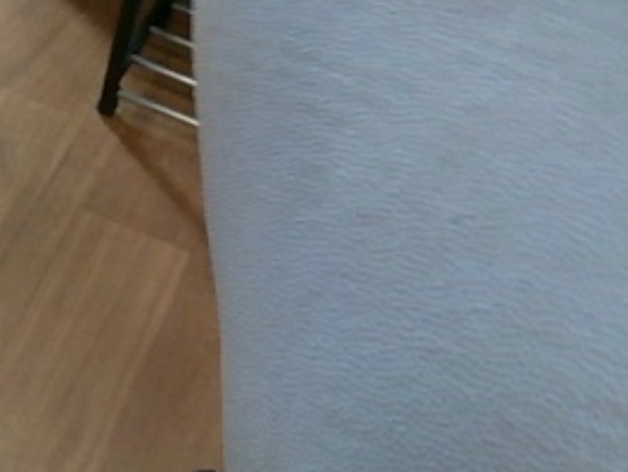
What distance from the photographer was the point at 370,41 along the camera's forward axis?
8.3 centimetres

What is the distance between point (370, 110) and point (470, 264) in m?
0.016

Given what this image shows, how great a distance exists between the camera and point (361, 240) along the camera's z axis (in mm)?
75

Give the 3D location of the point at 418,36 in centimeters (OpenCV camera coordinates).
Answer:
(0.8, -1.7, 8.2)

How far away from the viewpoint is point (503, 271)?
2.80 inches

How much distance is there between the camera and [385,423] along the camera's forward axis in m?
0.069

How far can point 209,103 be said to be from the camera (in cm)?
8.9

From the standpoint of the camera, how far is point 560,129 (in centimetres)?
7.6

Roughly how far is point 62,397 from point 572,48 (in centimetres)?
64.2

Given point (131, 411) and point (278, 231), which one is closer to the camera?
point (278, 231)

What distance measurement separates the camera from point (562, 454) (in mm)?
66

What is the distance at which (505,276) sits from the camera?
71mm

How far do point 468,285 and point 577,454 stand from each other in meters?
0.014

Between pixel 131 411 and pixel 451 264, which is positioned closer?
pixel 451 264

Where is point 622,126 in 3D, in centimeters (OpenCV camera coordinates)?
(2.3, -0.8, 7.5)

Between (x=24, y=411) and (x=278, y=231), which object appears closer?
(x=278, y=231)
